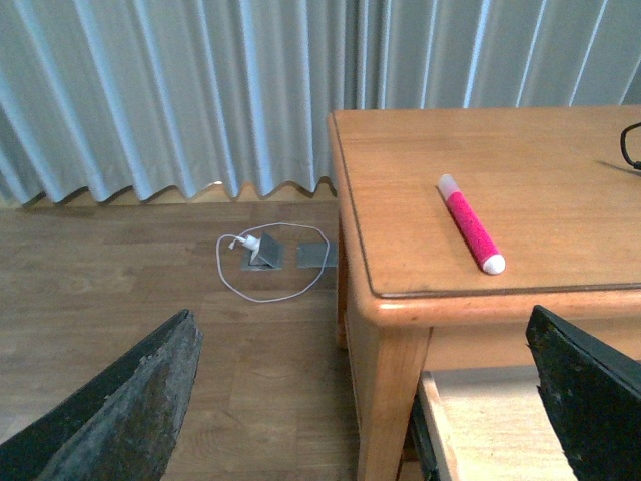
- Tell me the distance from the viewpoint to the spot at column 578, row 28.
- 1143 millimetres
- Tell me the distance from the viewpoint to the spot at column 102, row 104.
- 1212 millimetres
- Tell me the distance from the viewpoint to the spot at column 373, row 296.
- 276 millimetres
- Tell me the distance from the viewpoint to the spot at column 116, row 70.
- 1160 millimetres
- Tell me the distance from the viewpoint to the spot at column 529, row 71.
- 1228 millimetres
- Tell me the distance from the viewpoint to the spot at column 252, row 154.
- 1375 millimetres
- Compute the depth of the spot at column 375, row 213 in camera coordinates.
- 362 millimetres
